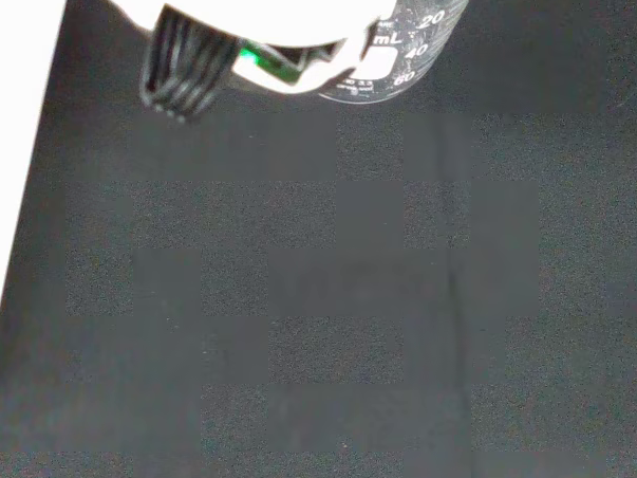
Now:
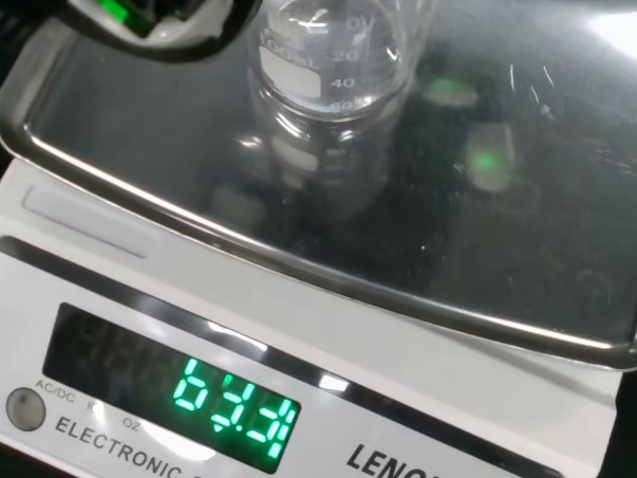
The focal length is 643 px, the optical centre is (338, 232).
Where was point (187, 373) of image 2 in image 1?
out of view
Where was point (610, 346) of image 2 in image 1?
out of view
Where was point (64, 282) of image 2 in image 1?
out of view
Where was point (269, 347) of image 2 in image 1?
out of view
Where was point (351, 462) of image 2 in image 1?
out of view
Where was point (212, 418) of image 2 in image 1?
out of view
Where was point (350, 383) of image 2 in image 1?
out of view
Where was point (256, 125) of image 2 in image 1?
out of view
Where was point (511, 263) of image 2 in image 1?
out of view
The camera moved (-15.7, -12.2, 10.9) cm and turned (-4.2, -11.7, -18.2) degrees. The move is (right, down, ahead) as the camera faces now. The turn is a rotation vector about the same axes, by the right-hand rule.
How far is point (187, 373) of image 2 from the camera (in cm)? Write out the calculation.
Same point in image 1: out of view, so can't triangulate
Estimated depth ≈ 19.3 cm
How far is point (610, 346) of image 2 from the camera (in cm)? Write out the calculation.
Same point in image 1: out of view, so can't triangulate
Estimated depth ≈ 16.8 cm
